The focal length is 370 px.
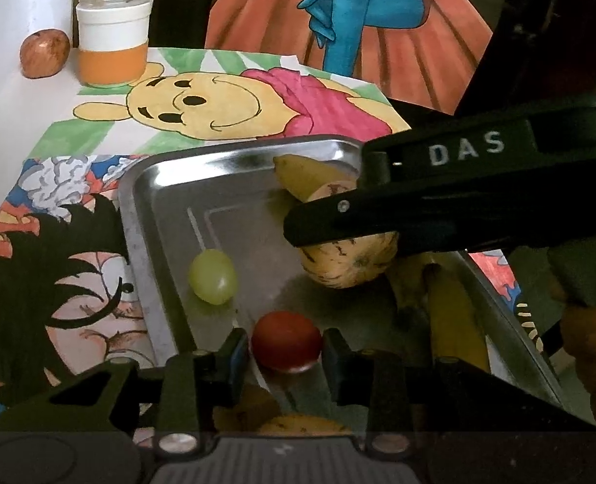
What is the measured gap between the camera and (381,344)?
0.188 metres

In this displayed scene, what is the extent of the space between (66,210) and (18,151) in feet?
0.331

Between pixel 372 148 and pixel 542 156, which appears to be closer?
pixel 542 156

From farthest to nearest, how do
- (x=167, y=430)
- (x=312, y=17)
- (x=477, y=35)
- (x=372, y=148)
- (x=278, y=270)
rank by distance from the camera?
1. (x=477, y=35)
2. (x=312, y=17)
3. (x=278, y=270)
4. (x=372, y=148)
5. (x=167, y=430)

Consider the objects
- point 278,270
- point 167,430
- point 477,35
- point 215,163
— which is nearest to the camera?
point 167,430

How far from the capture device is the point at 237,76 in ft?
1.280

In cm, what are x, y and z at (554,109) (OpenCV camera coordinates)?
(6.4, -3.3, 6.9)

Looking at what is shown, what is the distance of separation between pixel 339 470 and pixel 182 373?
5.2 cm

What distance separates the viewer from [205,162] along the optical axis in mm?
249

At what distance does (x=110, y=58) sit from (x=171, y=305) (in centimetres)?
29.0

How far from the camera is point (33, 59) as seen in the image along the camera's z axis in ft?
0.965

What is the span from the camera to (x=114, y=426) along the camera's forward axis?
0.064 m

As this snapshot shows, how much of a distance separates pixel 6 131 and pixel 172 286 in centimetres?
24.3

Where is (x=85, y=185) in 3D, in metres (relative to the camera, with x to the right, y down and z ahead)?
(-0.147, -0.041, 0.221)

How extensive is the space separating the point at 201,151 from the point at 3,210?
149 millimetres

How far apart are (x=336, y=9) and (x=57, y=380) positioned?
2.317 ft

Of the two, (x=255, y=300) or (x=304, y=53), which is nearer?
(x=255, y=300)

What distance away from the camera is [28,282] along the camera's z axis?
0.513 feet

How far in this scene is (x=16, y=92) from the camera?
0.289m

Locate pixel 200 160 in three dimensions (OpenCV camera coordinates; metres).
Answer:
(-0.069, -0.058, 0.247)

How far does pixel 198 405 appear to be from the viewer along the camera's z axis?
0.074m

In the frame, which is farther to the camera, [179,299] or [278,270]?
[278,270]

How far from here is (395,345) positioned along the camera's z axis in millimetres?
190
